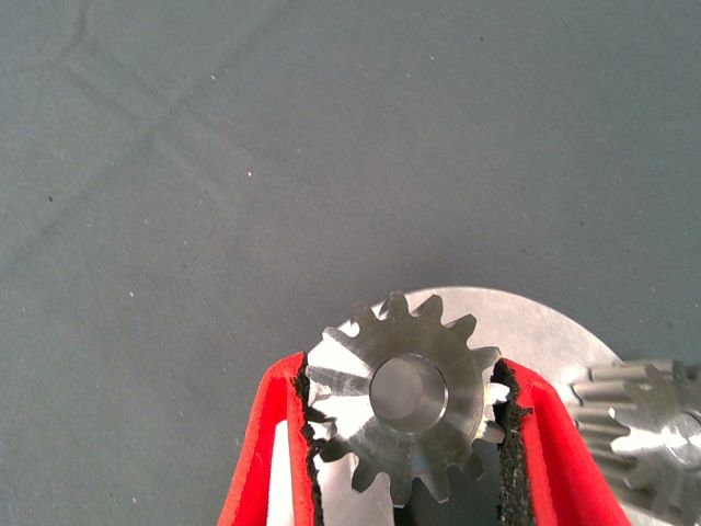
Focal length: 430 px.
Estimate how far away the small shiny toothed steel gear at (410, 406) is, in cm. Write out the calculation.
Actual span: about 3.8 cm
Edge pixels: (387, 301), (430, 493)
Span in the image = sqrt((430 - 387)^2 + (493 - 301)^2) = 197 px
Depth = focal length * actual span / span in the image = 430 * 3.8 / 197 = 8.3 cm
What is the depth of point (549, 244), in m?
0.155
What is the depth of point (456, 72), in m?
0.173
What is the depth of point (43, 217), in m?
0.147
